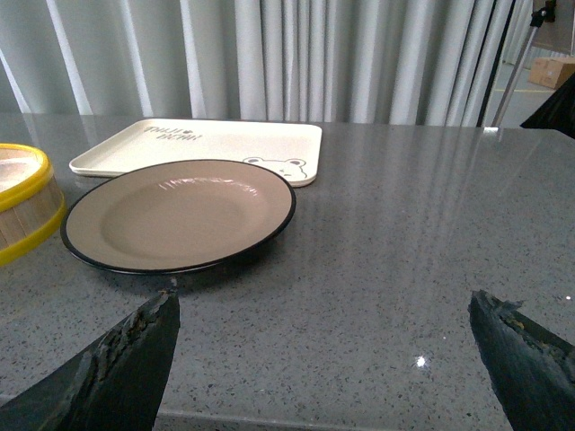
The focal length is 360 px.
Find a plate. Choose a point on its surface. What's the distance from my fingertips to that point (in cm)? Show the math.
Where the fingertips would meet: at (315, 300), depth ~ 10.0 cm
Plate: at (184, 215), depth ~ 39.4 cm
Ahead = object depth - fingertip depth = 39.4 - 10.0 = 29.4 cm
Right of the fingertips ~ -12.1 cm
Down from the fingertips ~ -2.7 cm
Distance = sqrt(ahead**2 + right**2 + down**2) = sqrt(29.4**2 + (-12.1)**2 + (-2.7)**2) = 31.9 cm
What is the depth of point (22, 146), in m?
0.450
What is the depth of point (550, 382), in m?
0.073
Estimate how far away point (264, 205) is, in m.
0.391
